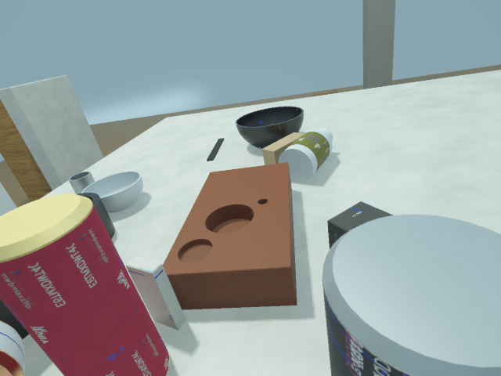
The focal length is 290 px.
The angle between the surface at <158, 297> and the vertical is 0 degrees.
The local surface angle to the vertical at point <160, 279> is 0 degrees.
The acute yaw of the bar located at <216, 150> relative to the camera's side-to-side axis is 85 degrees.
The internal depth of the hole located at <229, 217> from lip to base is 1.8 centimetres.
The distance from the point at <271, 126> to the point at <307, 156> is 13.3 centimetres.
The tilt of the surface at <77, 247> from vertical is 0 degrees.
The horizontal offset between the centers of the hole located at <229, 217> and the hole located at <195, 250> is 5.0 centimetres.
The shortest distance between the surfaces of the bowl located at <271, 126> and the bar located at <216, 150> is 5.8 centimetres.
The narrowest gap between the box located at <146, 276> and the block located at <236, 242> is 0.4 centimetres.
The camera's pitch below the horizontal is 27 degrees.
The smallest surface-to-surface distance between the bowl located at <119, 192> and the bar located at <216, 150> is 12.8 centimetres.
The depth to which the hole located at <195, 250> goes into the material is 0.6 centimetres.
